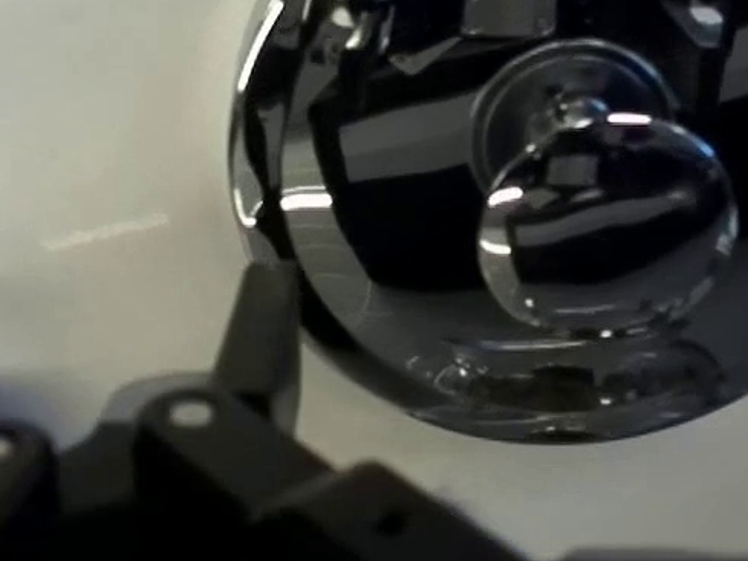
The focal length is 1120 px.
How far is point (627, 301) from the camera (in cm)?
20.9
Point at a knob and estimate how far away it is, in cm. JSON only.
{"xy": [612, 210], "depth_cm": 19.8}
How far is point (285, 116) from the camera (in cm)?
19.7
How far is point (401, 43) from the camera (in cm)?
19.1
